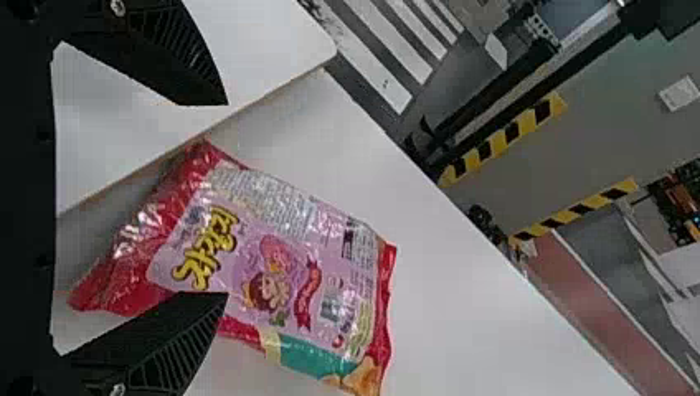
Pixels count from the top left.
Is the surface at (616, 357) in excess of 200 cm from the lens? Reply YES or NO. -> YES
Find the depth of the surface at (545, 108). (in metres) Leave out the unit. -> 1.931
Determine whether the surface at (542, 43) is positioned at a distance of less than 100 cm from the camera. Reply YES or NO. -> NO
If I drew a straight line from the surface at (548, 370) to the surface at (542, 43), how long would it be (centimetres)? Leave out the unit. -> 216.0
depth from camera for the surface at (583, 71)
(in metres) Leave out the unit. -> 1.881
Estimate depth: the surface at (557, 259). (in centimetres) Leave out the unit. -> 280.1
